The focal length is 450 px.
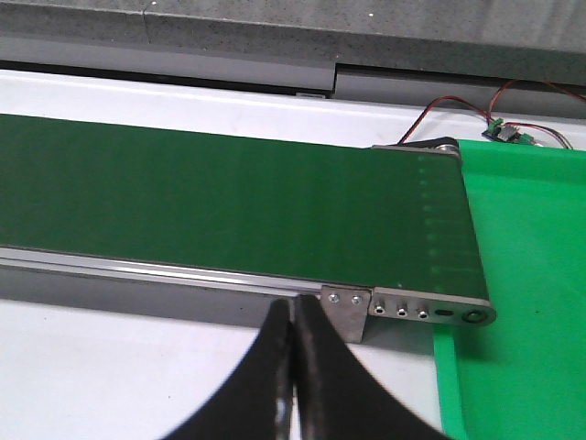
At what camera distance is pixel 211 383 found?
31.7cm

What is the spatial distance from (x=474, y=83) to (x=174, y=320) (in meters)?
0.40

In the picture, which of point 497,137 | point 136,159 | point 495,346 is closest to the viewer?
point 495,346

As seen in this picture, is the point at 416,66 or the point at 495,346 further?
the point at 416,66

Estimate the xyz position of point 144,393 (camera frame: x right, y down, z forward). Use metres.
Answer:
(-0.105, 0.126, 0.312)

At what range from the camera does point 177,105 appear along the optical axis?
0.52 meters

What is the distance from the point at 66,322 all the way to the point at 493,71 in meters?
0.46

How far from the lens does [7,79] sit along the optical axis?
546mm

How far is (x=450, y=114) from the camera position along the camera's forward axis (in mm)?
514

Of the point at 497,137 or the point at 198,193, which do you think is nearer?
the point at 198,193

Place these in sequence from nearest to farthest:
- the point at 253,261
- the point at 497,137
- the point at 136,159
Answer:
the point at 253,261
the point at 136,159
the point at 497,137

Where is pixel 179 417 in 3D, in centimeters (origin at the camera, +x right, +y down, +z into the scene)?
(-7.9, 13.8, 30.2)

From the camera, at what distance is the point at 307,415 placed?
81 millimetres

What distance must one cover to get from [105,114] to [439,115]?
377 mm

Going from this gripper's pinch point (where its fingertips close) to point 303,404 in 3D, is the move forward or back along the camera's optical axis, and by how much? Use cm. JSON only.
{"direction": "back", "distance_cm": 2.9}

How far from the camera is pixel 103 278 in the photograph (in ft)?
1.08

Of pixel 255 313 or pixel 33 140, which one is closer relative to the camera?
pixel 255 313

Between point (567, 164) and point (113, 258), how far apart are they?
0.41m

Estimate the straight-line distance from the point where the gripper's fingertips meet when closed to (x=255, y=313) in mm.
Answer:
229

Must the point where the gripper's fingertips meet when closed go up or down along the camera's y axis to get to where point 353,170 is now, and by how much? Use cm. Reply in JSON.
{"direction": "up", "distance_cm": 6.4}

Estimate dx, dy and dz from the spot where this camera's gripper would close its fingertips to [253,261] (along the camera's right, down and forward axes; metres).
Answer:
(-0.030, 0.003, 0.184)

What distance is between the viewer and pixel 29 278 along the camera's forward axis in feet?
1.16

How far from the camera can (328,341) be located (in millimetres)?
90

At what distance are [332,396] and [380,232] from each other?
0.838 feet

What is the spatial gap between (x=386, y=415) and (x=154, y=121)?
484 millimetres

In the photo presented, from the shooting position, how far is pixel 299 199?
339 millimetres

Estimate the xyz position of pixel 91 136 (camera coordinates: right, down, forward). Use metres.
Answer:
(-0.173, -0.063, 0.381)
